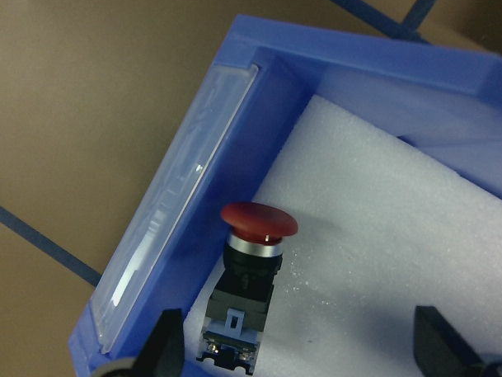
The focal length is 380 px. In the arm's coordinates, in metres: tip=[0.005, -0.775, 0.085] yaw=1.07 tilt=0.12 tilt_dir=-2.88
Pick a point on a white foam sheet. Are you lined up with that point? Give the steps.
White foam sheet: pixel (398, 234)
Going straight down, the gripper lands at: (297, 280)
Gap right in the picture ~ 0.056 m
Gap up in the picture ~ 0.025 m
Picture right, in the arm's axes = (cos(yaw), sin(yaw)) = (cos(1.07), sin(1.07)) = (0.480, 0.877)
Picture up, in the arm's axes = (-sin(yaw), cos(yaw)) = (-0.877, 0.480)
Move = gap right * picture right + gap up * picture up = 0.056 * (0.480, 0.877) + 0.025 * (-0.877, 0.480) = (0.005, 0.061) m
Target = tip + move = (0.005, -0.775) + (0.005, 0.061) = (0.010, -0.714) m
Length of the move = sqrt(0.005**2 + 0.061**2) = 0.061 m
Lined up (within 0.02 m)? 0.061 >= 0.02, so no
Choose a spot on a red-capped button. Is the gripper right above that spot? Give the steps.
Red-capped button: pixel (259, 223)
Going straight down, the gripper lands at: (297, 280)
Gap right in the picture ~ -0.016 m
Gap up in the picture ~ 0.038 m
Picture right, in the arm's axes = (cos(yaw), sin(yaw)) = (cos(1.07), sin(1.07)) = (0.480, 0.877)
Picture up, in the arm's axes = (-sin(yaw), cos(yaw)) = (-0.877, 0.480)
Move = gap right * picture right + gap up * picture up = -0.016 * (0.480, 0.877) + 0.038 * (-0.877, 0.480) = (-0.041, 0.004) m
Target = tip + move = (0.005, -0.775) + (-0.041, 0.004) = (-0.036, -0.771) m
Length of the move = sqrt((-0.041)**2 + 0.004**2) = 0.041 m
Lined up (within 0.02 m)? 0.041 >= 0.02, so no
